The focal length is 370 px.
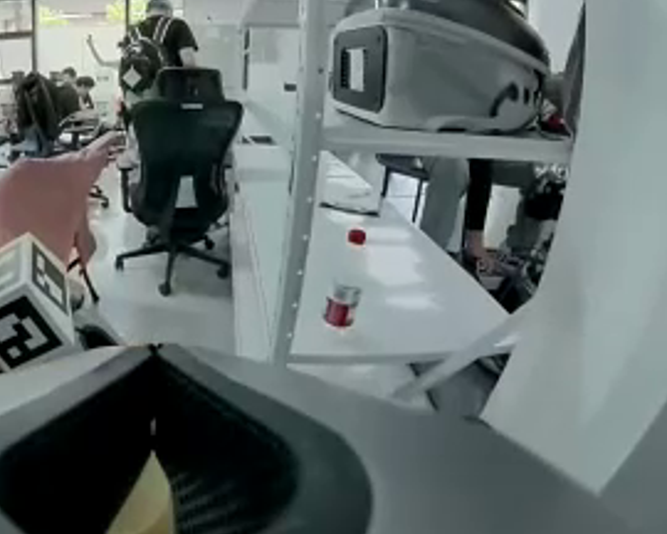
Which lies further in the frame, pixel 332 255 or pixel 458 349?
pixel 332 255

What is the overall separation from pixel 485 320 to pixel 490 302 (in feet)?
0.267

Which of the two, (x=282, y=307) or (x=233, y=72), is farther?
(x=233, y=72)

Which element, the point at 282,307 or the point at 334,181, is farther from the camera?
the point at 334,181

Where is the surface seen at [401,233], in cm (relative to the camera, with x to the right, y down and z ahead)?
(22.0, -10.3, 129.6)

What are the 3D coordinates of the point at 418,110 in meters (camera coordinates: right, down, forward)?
(0.147, -0.237, 0.596)

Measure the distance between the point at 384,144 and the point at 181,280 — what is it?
1.670 meters

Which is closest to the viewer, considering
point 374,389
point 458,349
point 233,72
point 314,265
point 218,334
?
point 458,349

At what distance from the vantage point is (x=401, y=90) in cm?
58.4

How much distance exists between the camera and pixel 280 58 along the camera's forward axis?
4344 mm

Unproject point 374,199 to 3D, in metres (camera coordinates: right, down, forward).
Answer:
(0.165, -0.259, 1.536)

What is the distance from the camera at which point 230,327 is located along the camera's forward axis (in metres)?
1.725

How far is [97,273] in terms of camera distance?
1.862m

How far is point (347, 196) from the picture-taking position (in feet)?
5.005

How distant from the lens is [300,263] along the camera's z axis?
589 millimetres

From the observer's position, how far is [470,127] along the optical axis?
2.072 feet

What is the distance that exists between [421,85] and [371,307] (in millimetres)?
495

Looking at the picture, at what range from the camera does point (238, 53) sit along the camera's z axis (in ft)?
13.753

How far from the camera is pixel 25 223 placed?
0.935 m

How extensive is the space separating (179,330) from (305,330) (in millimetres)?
1060

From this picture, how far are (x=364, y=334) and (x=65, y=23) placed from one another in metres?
5.008

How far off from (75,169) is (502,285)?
1.591 meters

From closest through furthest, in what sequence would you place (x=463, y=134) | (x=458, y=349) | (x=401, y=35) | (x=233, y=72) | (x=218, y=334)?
(x=401, y=35)
(x=463, y=134)
(x=458, y=349)
(x=218, y=334)
(x=233, y=72)
